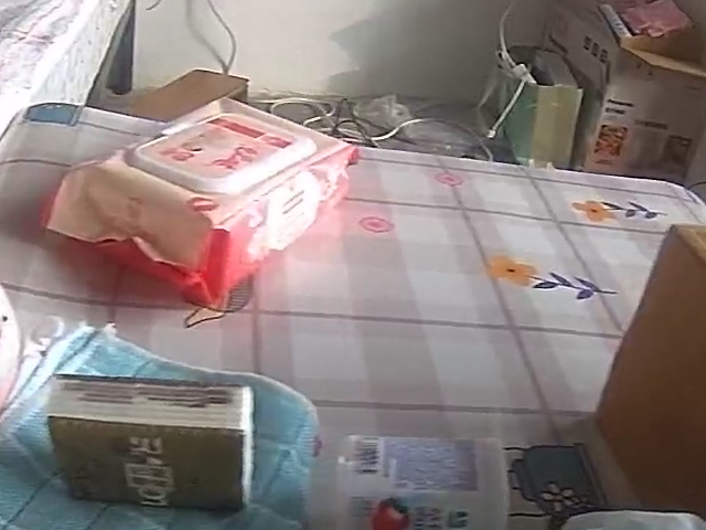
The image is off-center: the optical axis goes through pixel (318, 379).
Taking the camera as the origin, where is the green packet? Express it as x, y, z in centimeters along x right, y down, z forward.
(-6.0, 2.4, 29.4)
